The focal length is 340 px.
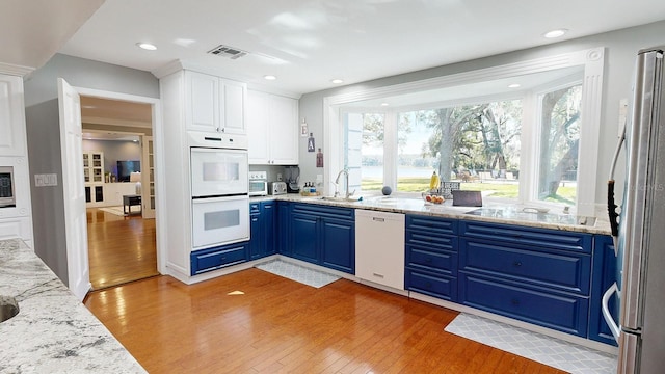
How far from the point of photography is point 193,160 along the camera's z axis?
360 cm

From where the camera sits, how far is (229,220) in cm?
394

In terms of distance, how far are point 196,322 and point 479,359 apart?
2163 mm

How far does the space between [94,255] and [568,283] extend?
5569mm

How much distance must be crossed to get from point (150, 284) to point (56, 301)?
9.35ft

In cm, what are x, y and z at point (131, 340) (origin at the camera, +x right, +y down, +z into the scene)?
(-148, 113, 249)

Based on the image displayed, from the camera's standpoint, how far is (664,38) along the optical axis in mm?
2393

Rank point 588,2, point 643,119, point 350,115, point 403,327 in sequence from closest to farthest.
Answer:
1. point 643,119
2. point 588,2
3. point 403,327
4. point 350,115

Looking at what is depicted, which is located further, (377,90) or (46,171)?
(377,90)

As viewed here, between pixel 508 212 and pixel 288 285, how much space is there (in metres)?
2.29

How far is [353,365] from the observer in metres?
2.21

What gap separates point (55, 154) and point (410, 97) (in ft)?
12.1

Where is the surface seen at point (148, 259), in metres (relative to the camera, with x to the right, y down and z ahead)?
(-2.50, 0.98, 4.57)

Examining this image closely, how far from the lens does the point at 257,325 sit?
2.73 meters

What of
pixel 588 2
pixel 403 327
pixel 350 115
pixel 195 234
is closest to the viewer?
pixel 588 2

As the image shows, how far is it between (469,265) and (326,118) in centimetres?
261

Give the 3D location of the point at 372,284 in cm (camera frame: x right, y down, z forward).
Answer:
(43, 103, 359)

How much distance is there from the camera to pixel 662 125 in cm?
134

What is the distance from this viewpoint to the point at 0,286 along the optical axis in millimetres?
1252

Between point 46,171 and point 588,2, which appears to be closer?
point 588,2

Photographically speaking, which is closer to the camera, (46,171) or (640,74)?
(640,74)

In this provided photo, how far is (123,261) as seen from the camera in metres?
4.45

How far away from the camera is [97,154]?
10625 millimetres
